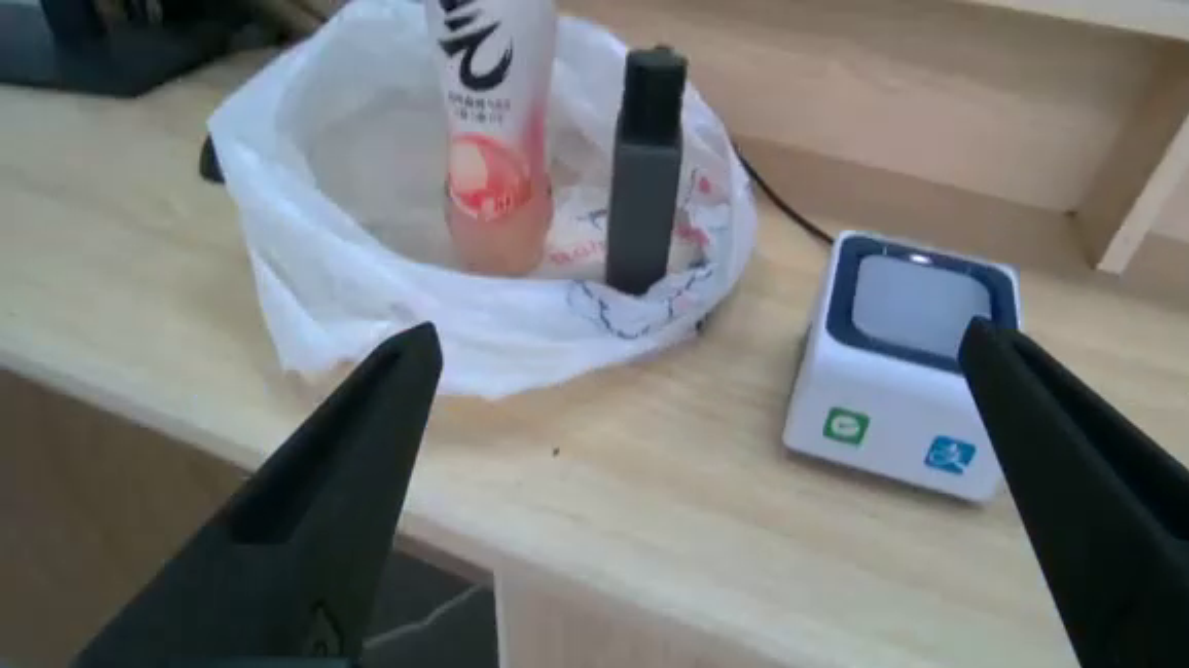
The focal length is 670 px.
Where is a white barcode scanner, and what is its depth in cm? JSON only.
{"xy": [904, 370], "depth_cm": 28.6}
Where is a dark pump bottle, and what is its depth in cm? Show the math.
Location: (642, 175)
Edge pixels: (612, 166), (679, 173)
Size in pixels = √((679 − 612)² + (173 − 166)²) = 67 px
True size ≈ 3.4 cm
Depth = focal length × true size ÷ size in pixels = 670 × 3.4 ÷ 67 = 34.0 cm
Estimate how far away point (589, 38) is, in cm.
46.2
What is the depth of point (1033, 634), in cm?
26.6
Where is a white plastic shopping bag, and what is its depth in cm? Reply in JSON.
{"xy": [352, 245], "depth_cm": 32.4}
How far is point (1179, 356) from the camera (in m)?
0.43
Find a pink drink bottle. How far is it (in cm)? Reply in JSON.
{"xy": [490, 114], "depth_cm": 34.4}
